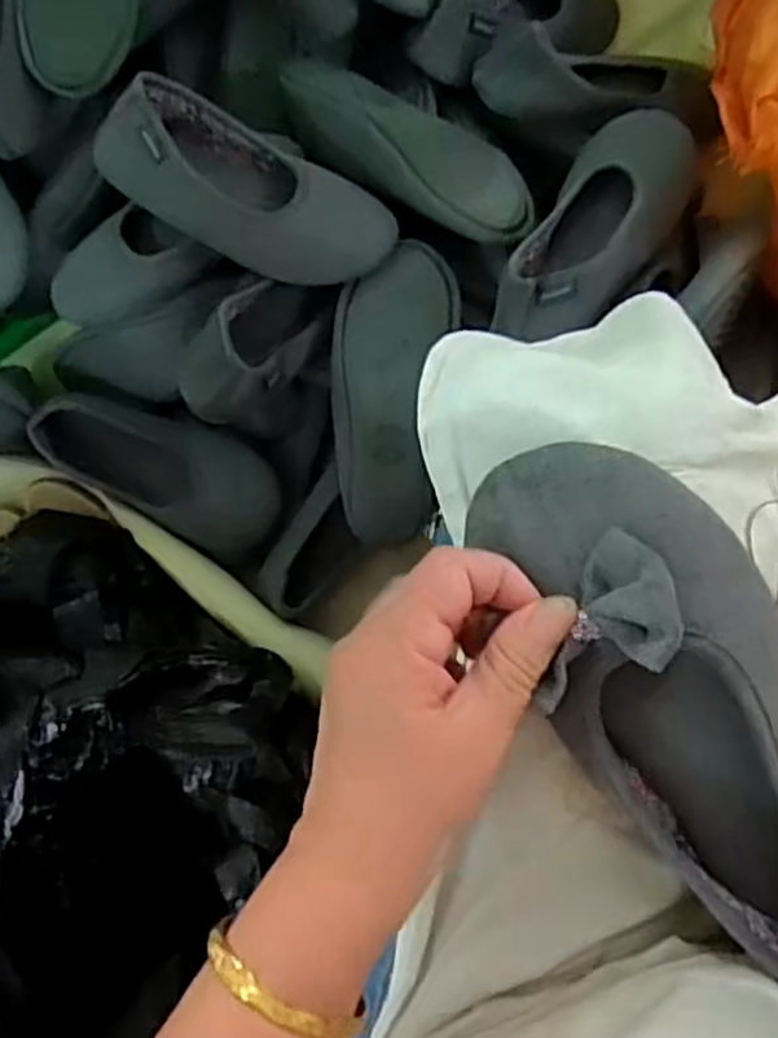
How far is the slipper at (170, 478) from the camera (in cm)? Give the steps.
Edge pixels: (49, 400), (275, 529)
Physical span parallel to the image plane ~ 23.3 cm
Span in pixels = sqrt((275 - 49)**2 + (529 - 400)**2) = 260 px
Focal length ~ 870 px
Distance from the camera = focal length * physical span / span in pixels = 870 * 23.3 / 260 = 78.0 cm
